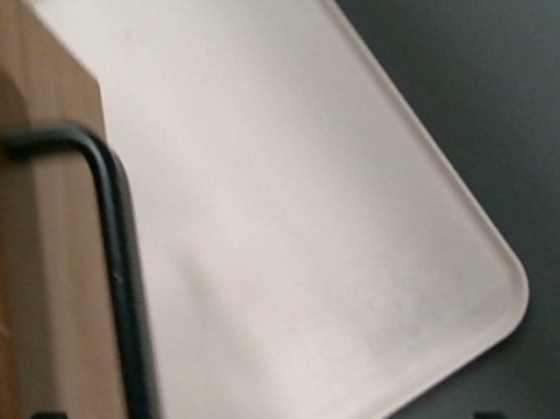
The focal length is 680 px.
Seen from the camera, the point at (287, 330) lies at a depth of 0.439 m.
Of the point at (340, 360) and the point at (50, 171), the one nearer the lens is the point at (50, 171).
The 3D distance between the handle at (124, 296) and the point at (203, 80) comes to 0.315 m.
distance from the point at (307, 308) to the point at (50, 171) is roughly 0.257 m
